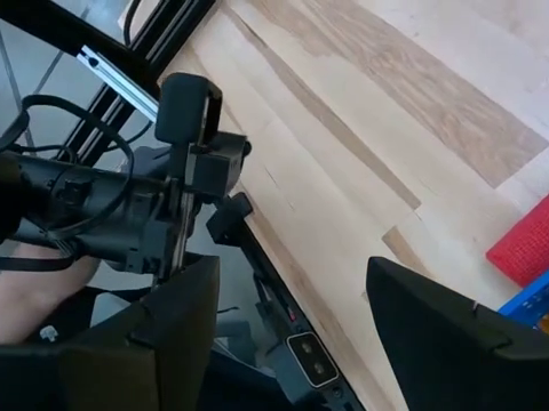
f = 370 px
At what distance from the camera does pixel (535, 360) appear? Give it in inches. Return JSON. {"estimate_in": 2.0}
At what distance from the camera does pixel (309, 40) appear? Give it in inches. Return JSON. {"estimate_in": 15.8}
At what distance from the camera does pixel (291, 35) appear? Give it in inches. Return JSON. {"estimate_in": 16.4}
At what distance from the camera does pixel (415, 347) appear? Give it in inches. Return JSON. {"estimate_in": 3.1}
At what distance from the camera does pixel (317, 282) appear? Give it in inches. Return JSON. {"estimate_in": 13.6}
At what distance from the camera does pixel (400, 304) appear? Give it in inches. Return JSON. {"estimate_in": 3.4}
